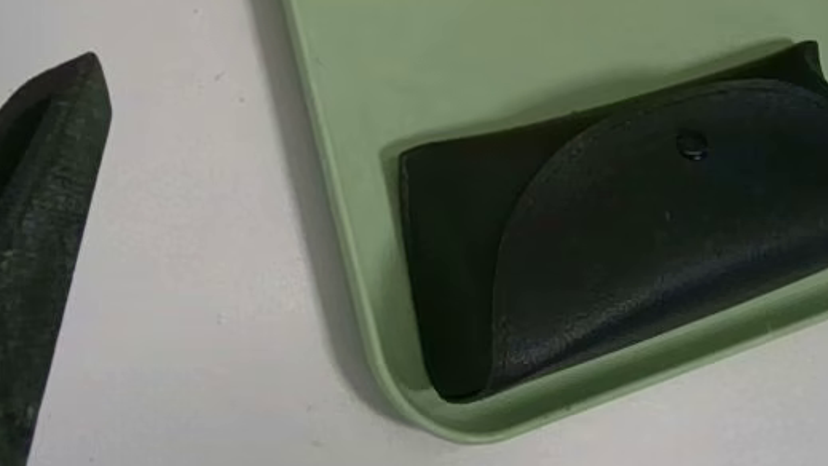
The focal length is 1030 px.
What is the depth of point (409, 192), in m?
0.296
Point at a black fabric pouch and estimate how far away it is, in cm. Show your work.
Location: (603, 222)
Edge pixels: (602, 108), (679, 325)
Apparent span = sqrt((679 - 602)^2 + (325 - 108)^2) = 230 px
True span: about 6.5 cm
Distance = focal length * true span / apparent span = 1030 * 6.5 / 230 = 29.1 cm
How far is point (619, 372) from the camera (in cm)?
31.5
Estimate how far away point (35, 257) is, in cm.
9.8
